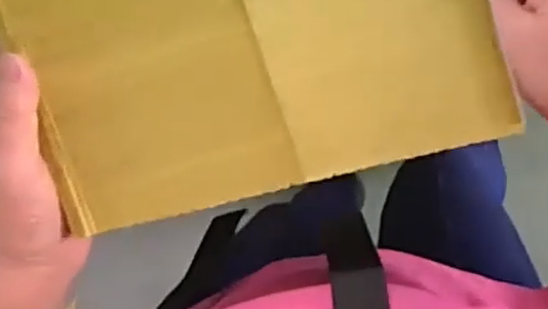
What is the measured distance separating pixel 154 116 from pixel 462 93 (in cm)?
16.1

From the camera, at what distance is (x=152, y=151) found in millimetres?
385

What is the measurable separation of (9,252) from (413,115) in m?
0.214

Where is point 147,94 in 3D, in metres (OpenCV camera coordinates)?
(-0.064, -0.032, 0.379)

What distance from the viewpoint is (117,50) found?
37.5 cm

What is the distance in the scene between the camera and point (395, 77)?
35.4cm

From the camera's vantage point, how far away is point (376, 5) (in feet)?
1.138

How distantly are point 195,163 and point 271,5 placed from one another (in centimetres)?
9.3

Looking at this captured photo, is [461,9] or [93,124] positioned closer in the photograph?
[461,9]

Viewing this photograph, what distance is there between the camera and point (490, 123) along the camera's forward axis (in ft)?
1.150

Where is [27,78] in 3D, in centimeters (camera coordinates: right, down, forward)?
(-12.0, -3.9, 37.2)

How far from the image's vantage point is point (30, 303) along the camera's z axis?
0.394 metres

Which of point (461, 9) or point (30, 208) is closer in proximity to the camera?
point (461, 9)

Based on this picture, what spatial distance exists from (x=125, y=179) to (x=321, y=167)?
0.104 metres

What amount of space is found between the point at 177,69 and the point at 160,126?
0.032 meters

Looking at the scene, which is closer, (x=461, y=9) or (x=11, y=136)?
(x=461, y=9)

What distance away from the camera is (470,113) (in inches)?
13.80

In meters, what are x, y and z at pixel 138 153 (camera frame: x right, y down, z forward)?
(-0.070, -0.002, 0.386)

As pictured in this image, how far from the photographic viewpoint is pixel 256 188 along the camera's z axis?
1.241 feet

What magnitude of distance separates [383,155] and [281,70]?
69 millimetres

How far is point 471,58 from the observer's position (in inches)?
13.58
